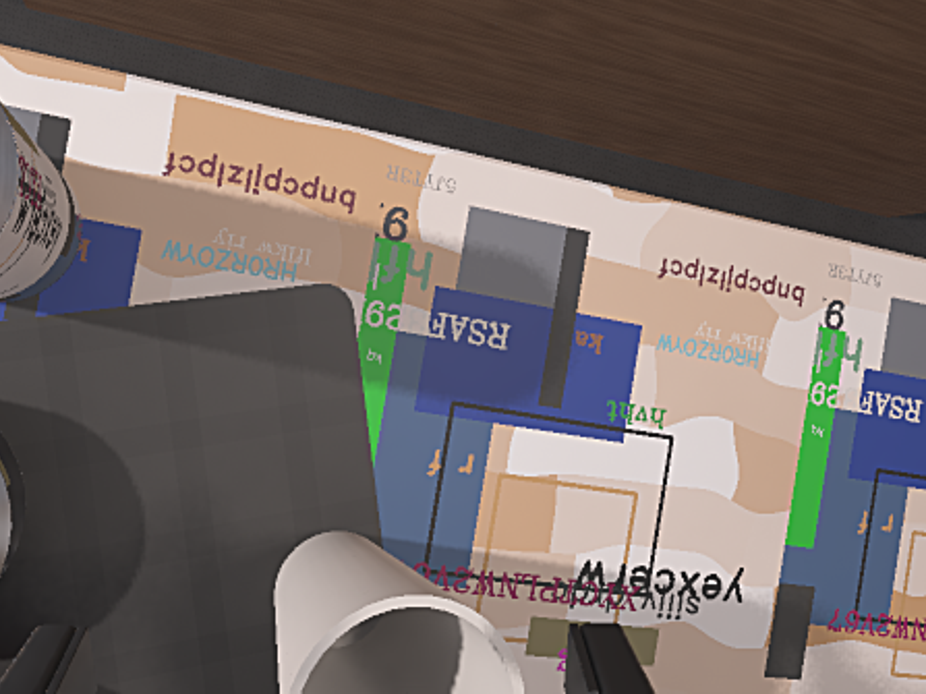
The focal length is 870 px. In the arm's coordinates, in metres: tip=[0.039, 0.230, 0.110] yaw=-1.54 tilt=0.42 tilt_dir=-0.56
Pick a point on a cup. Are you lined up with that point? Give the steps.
Cup: pixel (388, 643)
Going straight down, the gripper lands at: (243, 462)
Error right in the picture ~ 0.050 m
Error up in the picture ~ -0.064 m
Picture right, in the arm's axes = (cos(yaw), sin(yaw)) = (cos(-1.54), sin(-1.54)) = (0.031, -1.000)
Picture up, in the arm's axes = (-sin(yaw), cos(yaw)) = (1.000, 0.031)
Move = error right * picture right + error up * picture up = 0.050 * (0.031, -1.000) + (-0.064) * (1.000, 0.031) = (-0.062, -0.052) m
Target = tip + move = (0.039, 0.230) + (-0.062, -0.052) = (-0.023, 0.178) m
Distance to move = sqrt((-0.062)**2 + (-0.052)**2) = 0.081 m
Lined up (within 0.02 m)? 0.081 >= 0.02, so no
